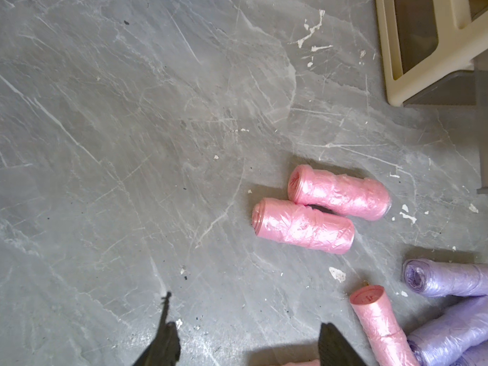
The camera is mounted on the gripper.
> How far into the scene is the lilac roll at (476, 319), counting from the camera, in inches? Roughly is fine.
10 in
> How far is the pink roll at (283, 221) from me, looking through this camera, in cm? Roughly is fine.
23 cm
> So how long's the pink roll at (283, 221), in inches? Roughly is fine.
4 in
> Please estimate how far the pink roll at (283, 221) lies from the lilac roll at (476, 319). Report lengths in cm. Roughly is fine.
24 cm
